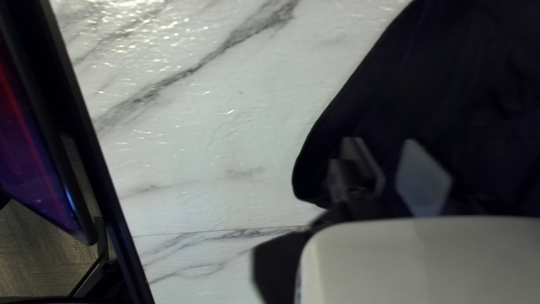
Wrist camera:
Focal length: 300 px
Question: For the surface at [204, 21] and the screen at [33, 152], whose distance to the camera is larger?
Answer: The screen at [33, 152].

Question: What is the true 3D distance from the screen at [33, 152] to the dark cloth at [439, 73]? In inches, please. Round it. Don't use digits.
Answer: Twelve inches.

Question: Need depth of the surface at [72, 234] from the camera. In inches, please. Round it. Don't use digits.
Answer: Eleven inches.

